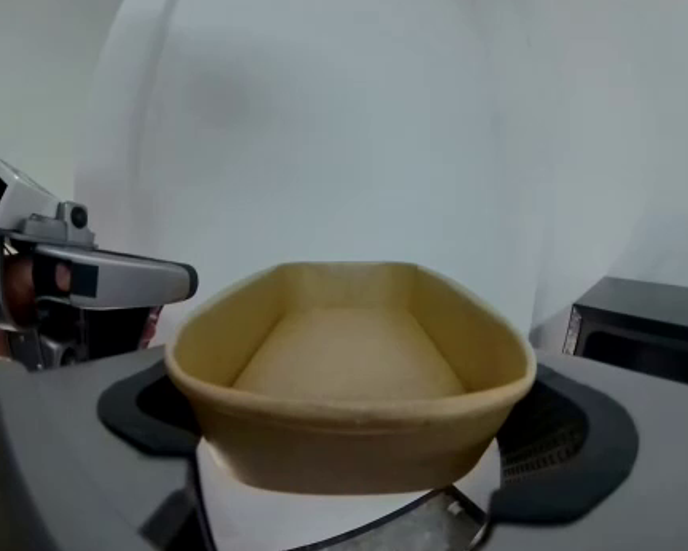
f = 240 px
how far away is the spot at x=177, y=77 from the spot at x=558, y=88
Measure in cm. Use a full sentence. A straight line from the spot at x=558, y=88 to the spot at x=177, y=77 would be 95.7 cm long.
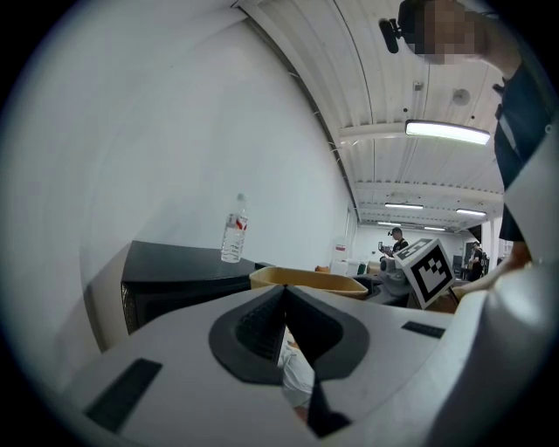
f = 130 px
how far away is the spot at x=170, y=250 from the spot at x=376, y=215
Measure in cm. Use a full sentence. A straight line from the spot at x=376, y=215 to the spot at x=170, y=250 would be 532.8 cm long.
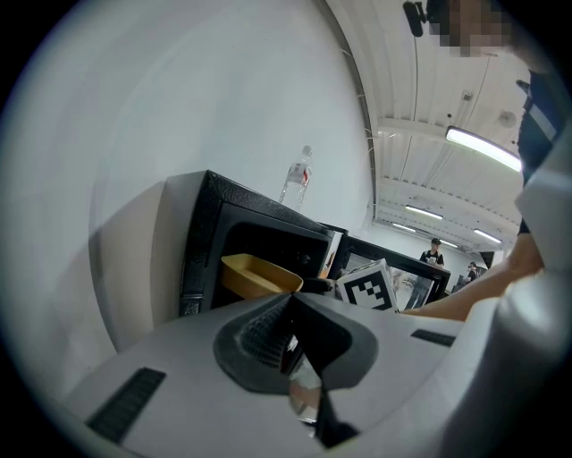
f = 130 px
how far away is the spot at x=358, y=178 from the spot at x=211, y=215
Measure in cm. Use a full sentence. A straight line from the spot at x=211, y=215 to the spot at x=358, y=178 would be 224.4 cm long.
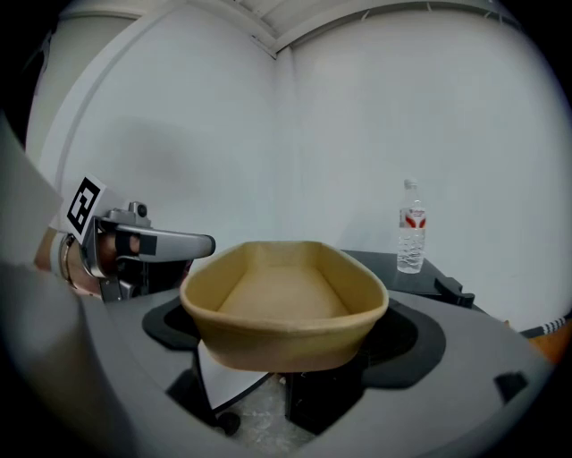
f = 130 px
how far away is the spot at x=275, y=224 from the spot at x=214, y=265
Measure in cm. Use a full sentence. A straight line from the spot at x=214, y=265 to the spot at x=275, y=224 would be 65.6 cm long.
